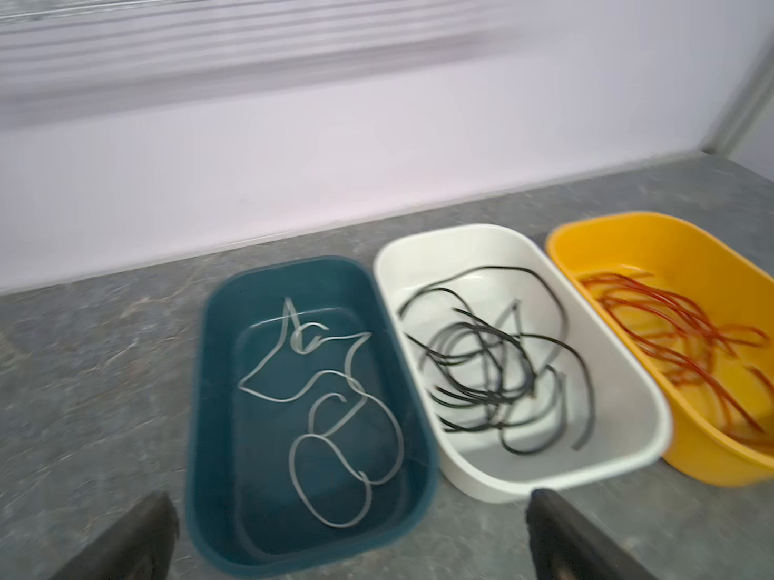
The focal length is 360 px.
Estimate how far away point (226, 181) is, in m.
0.464
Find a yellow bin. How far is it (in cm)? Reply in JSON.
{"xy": [650, 242], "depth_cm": 38.7}
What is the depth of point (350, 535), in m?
0.258
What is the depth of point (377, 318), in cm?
32.7
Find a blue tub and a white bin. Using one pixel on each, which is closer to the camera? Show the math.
Blue tub: at (257, 532), depth ≈ 26.2 cm
White bin: at (500, 286), depth ≈ 39.2 cm
Comparison: 26.2 < 39.2
Closer to the camera: blue tub
